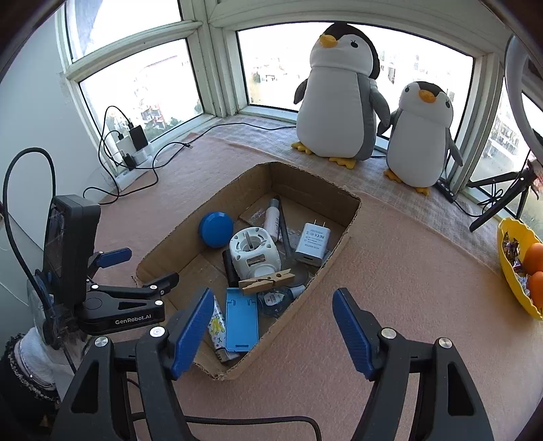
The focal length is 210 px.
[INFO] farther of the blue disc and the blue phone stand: the blue disc
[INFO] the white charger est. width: 36 mm
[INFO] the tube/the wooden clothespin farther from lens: the tube
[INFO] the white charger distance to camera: 256 mm
